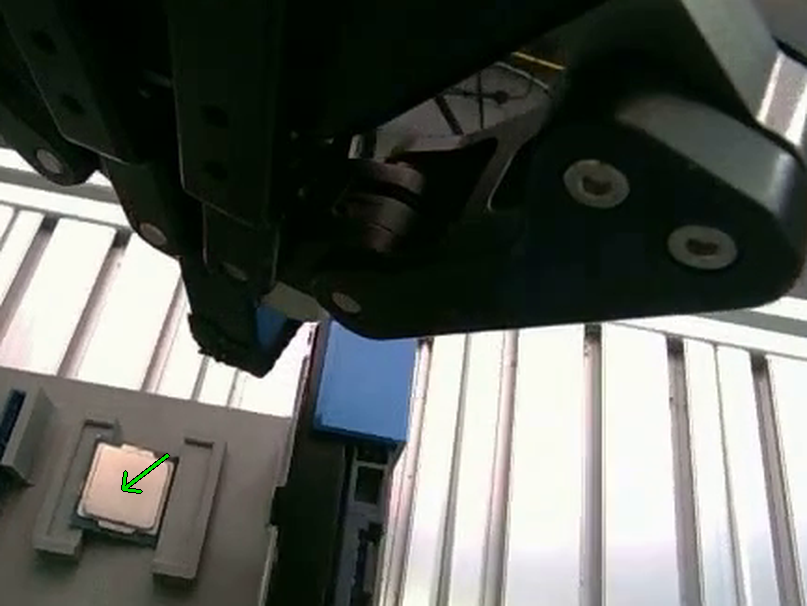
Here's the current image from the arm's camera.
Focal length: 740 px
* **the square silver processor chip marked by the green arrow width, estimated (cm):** 3
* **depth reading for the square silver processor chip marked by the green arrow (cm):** 30
